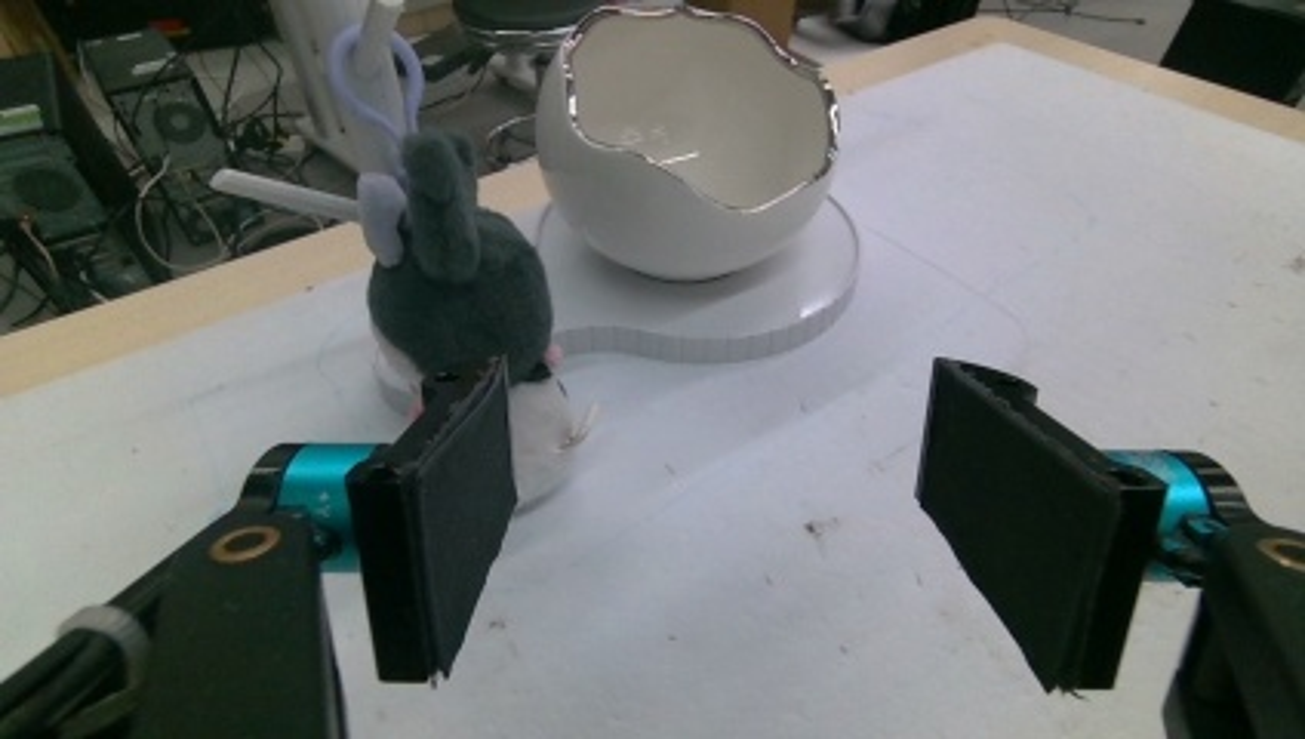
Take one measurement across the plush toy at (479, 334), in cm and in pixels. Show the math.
Physical span: about 11.1 cm
Endpoints: (379, 176), (566, 470)
Apparent span = sqrt((566 - 379)^2 + (470 - 176)^2) = 348 px
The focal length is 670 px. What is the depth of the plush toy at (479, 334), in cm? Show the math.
Depth = focal length * physical span / apparent span = 670 * 11.1 / 348 = 21.4 cm
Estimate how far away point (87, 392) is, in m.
0.286
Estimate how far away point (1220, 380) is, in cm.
29.5
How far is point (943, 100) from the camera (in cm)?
49.0
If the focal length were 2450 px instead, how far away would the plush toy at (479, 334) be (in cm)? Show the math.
Depth = focal length * physical span / apparent span = 2450 * 11.1 / 348 = 78.1 cm
